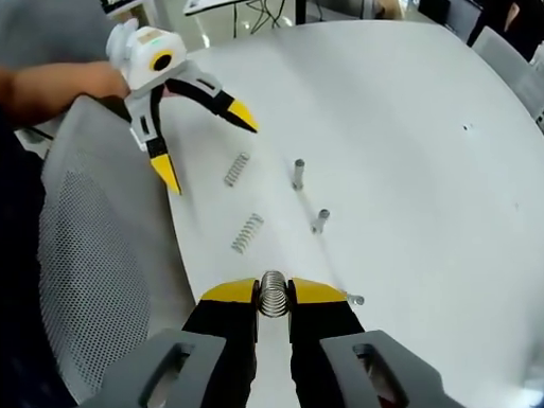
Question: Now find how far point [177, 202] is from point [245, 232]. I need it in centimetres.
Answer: 11.1 cm

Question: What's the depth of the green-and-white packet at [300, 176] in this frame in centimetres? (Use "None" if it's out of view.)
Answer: None

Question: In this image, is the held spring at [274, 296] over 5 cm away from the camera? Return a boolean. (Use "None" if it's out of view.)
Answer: true

